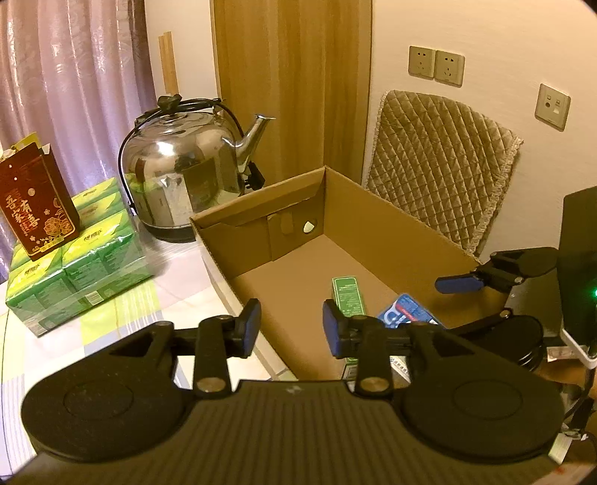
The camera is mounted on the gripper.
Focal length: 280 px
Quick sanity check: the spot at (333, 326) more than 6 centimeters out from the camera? yes
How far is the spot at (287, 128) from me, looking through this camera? 68.6 centimeters
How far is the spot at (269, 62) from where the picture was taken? 54.9 centimeters
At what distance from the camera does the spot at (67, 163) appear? 98.1 centimeters
